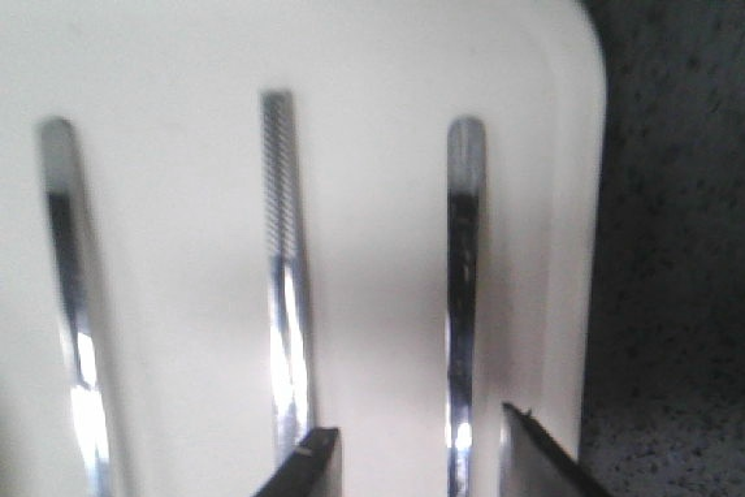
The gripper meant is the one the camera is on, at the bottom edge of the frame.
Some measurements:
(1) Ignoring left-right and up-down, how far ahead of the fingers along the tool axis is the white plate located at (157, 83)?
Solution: Looks like 0.076 m.
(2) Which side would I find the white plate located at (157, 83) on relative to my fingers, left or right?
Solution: I'm going with left.
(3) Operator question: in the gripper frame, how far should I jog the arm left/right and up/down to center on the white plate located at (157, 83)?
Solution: Move 0.069 m left and 0.064 m up.
